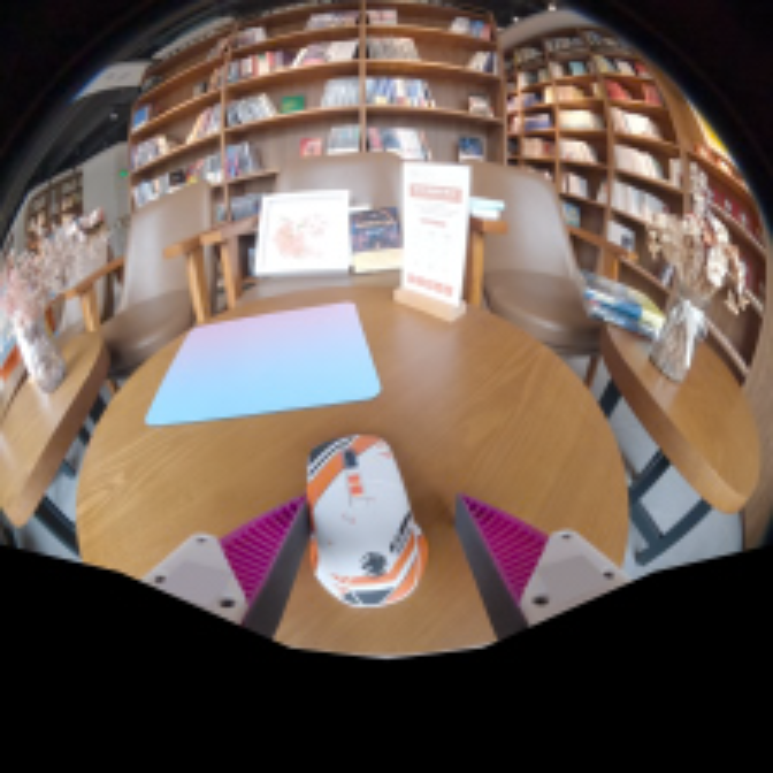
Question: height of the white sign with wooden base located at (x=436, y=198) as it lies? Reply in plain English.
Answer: It stands 198 mm high.

